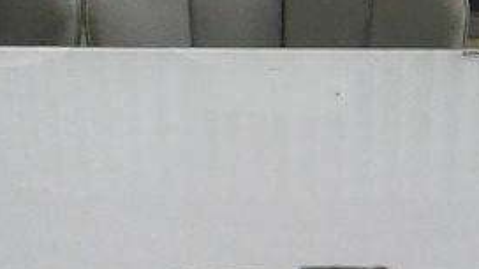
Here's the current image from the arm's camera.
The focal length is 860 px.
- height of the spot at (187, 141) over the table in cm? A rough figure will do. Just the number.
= 0
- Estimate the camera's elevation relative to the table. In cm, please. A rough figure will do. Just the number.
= 27
